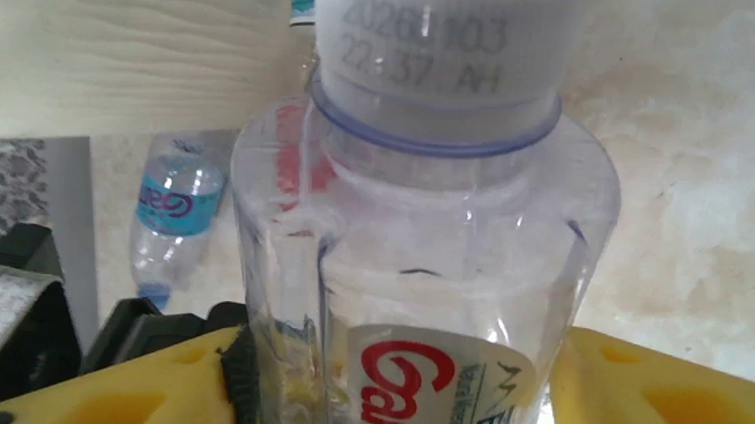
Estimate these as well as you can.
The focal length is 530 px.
1. Shift needed to aim at the white cap seen at [442, 15], excluding any forward motion?
right by 0.5 centimetres / up by 5.9 centimetres
